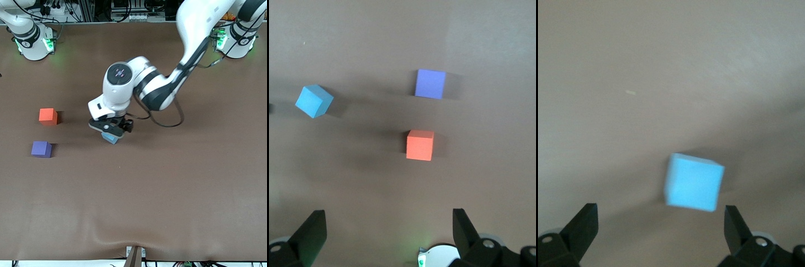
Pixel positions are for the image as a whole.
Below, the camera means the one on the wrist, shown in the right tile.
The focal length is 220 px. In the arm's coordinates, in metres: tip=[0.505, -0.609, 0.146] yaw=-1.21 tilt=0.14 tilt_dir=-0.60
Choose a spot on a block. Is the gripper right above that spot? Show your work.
Block: at (695, 181)
Spot straight below the gripper: (656, 177)
Offset right in the image ≈ 0.047 m
Offset up in the image ≈ 0.004 m
Image right, in the arm's axes = (cos(yaw), sin(yaw)) = (cos(-1.21), sin(-1.21)) = (0.353, -0.936)
Image up, in the arm's axes = (-sin(yaw), cos(yaw)) = (0.936, 0.353)
Move = offset right · image right + offset up · image up = 0.047 · (0.353, -0.936) + 0.004 · (0.936, 0.353) = (0.020, -0.043) m
Goal = tip + move = (0.505, -0.609) + (0.020, -0.043) = (0.525, -0.652) m
Length of the move = √(0.020² + (-0.043)²) = 0.047 m
Lined up (within 0.02 m)? 0.047 ≥ 0.02, so no
